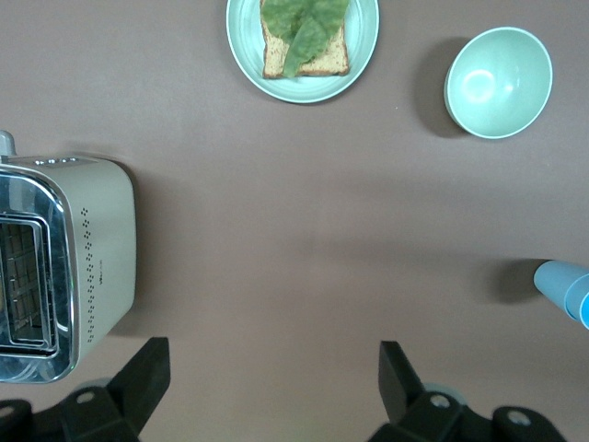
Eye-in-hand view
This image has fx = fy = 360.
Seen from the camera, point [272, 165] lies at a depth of 20.8 inches.
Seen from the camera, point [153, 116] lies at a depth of 20.1 inches.
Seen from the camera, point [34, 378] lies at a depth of 16.0 inches.
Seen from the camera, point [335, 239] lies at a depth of 22.0 inches.
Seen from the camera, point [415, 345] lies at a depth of 23.8 inches.
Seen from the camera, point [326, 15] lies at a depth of 17.9 inches.
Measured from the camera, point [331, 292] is 22.8 inches away.
